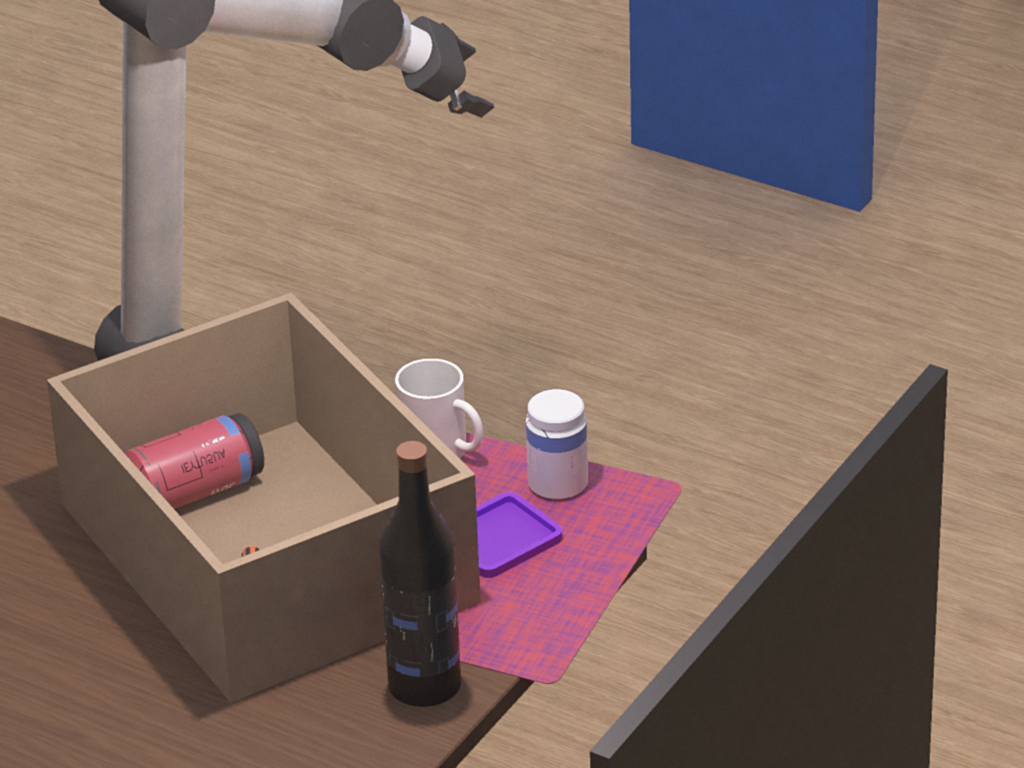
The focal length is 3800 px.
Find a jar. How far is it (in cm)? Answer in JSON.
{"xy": [201, 459], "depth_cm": 414.3}
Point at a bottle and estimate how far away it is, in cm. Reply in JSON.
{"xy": [419, 590], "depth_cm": 381.3}
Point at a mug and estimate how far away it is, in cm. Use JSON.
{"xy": [439, 402], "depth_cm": 418.0}
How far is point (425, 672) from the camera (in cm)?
387.5
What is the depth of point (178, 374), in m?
4.176
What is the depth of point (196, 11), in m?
4.000
